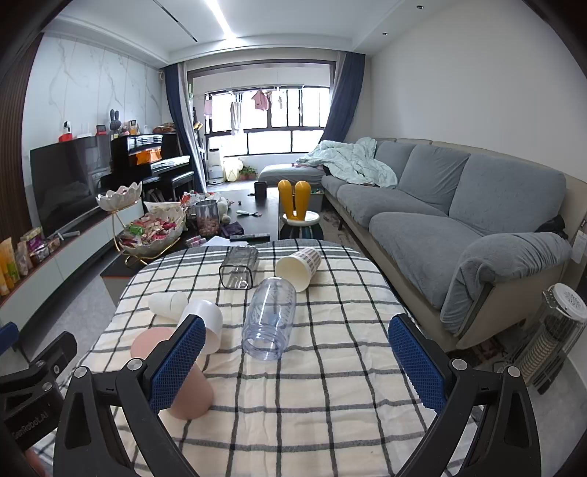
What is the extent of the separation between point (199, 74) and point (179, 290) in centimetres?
393.5

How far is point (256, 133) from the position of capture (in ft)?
13.80

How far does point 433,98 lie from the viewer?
149.1 centimetres

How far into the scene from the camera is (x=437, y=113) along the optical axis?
1510 mm

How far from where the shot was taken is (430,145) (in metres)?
1.53

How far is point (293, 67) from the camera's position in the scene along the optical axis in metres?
2.79

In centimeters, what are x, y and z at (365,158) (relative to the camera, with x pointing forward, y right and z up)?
(224.6, 74.9, 102.9)

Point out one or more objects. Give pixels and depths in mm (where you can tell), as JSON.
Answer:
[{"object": "cream tablecloth", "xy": [294, 404], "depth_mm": 231}, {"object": "smoky grey transparent square container", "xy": [239, 272]}, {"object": "cream paper cup", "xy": [299, 268], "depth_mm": 410}, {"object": "clear blue-tinted plastic bottle", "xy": [270, 317]}]

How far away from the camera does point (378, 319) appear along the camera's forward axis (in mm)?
360

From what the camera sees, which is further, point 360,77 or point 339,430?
point 360,77

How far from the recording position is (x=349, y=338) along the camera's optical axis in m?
0.33

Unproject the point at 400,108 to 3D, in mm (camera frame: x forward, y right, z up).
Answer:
(2127, 1253, 1747)

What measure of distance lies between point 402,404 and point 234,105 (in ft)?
15.35

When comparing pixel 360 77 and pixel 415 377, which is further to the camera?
pixel 360 77

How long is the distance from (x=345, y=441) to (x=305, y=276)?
284 mm

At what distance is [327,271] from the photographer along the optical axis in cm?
49.5

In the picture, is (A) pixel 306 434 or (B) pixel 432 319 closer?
(A) pixel 306 434

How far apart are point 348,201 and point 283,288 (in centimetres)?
129.3
